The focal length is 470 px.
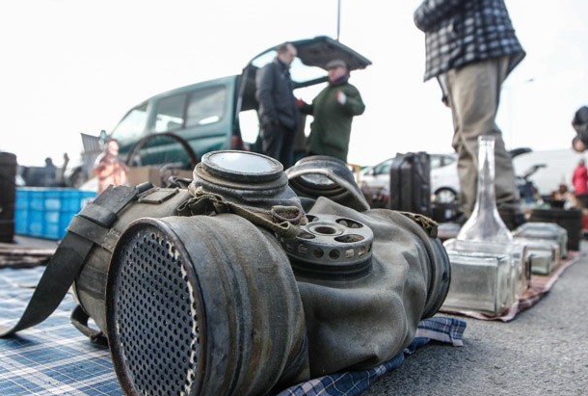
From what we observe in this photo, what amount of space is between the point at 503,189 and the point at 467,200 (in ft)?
0.86

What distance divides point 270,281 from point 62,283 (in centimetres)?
61

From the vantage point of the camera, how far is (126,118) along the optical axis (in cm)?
597

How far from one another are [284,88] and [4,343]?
3577 mm

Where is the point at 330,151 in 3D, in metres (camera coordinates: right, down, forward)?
(0.36, -0.45, 4.51)

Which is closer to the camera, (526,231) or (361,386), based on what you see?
(361,386)

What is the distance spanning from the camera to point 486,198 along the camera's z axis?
80.2 inches

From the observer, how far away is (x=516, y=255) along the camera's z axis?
1854 millimetres

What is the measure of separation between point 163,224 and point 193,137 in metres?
4.29

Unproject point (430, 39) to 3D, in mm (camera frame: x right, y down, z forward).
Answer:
(951, -1109, 3158)

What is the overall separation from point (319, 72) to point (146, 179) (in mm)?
2838

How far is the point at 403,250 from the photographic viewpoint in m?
1.09

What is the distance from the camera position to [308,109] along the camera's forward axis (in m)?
4.92

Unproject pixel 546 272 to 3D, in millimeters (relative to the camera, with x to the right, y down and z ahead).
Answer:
(1422, 419, 2561)

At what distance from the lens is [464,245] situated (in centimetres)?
199

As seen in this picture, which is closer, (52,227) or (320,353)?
(320,353)

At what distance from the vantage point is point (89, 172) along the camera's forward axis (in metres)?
6.35

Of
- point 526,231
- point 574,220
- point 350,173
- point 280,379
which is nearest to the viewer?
point 280,379

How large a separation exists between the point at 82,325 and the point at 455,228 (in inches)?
109

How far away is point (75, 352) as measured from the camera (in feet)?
3.97

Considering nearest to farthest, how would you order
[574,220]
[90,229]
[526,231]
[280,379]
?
1. [280,379]
2. [90,229]
3. [526,231]
4. [574,220]

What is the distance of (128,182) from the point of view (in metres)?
3.33
